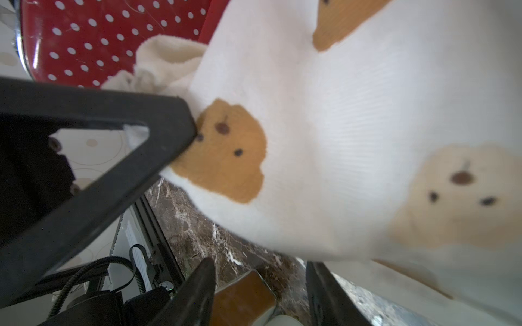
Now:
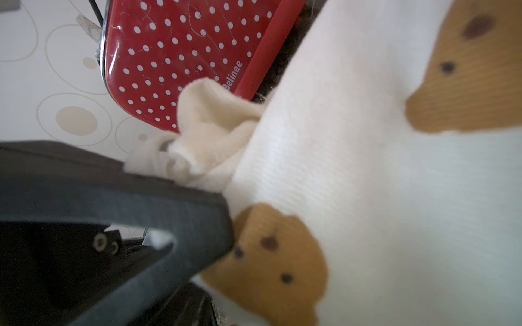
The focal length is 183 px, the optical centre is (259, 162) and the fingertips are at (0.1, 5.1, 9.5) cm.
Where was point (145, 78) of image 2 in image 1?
[80, 63]
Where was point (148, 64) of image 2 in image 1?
[81, 46]
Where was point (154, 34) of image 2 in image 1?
[82, 11]
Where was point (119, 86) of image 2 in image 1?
[48, 74]
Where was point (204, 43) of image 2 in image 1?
[144, 21]
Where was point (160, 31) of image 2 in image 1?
[89, 7]
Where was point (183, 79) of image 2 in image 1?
[126, 61]
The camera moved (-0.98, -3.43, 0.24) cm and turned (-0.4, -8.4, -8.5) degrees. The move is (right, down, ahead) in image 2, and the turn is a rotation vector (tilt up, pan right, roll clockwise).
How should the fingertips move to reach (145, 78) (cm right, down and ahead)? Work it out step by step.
Same point in image 1: (80, 63)
Lens distortion: small
With the camera's turn undone = (80, 63) rotated by (0.4, 8.4, 8.5) degrees = (140, 52)
Parallax in y = 52 − 78 = -26 px
Pixels from centre = 52 − 162 = -110 px
Depth = (focal length × move down − pixels from centre × move ahead) / parallax = (183 × (-3.43) − (-110) × 0.24) / (-26) = (-627.69 − (-26.4)) / (-26) = -601.29 / (-26) = 23.1 cm
Right of the camera ≈ -14.3 cm
Down from the camera ≈ -9.9 cm
Offset = (right, down, depth) − fingertips = (-14.3, -9.9, 23.1) − (0.1, 5.1, 9.5) = (-14.4, -15.0, 13.6) cm
Between the fingers? no
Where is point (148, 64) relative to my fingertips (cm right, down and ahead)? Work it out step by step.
Same point in image 1: (81, 46)
Lens distortion: small
With the camera's turn undone = (81, 46) rotated by (0.4, 8.4, 8.5) degrees = (142, 37)
Parallax in y = 37 − 64 = -27 px
Pixels from centre = 37 − 162 = -125 px
Depth = (focal length × move down − pixels from centre × move ahead) / parallax = (183 × (-3.43) − (-125) × 0.24) / (-27) = (-627.69 − (-30)) / (-27) = -597.69 / (-27) = 22.1 cm
Right of the camera ≈ -13.4 cm
Down from the camera ≈ -11.1 cm
Offset = (right, down, depth) − fingertips = (-13.4, -11.1, 22.1) − (0.1, 5.1, 9.5) = (-13.5, -16.2, 12.6) cm
Between the fingers? no
